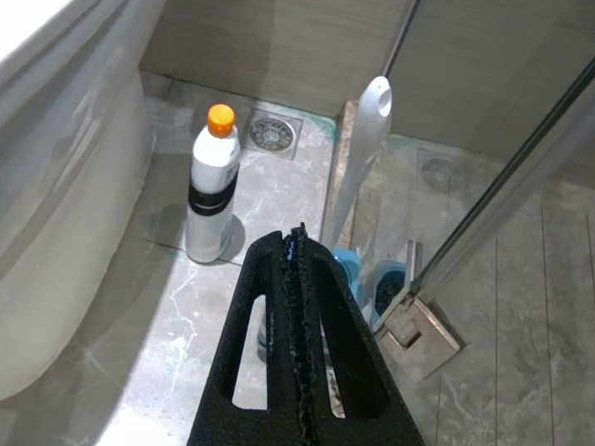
Estimate how far from the lens the cleaner at (216,149) is. In cm, please.
Answer: 63.2 cm
Give your best guess for how wide the cleaner at (216,149) is. In cm, please.
Answer: 6.0 cm
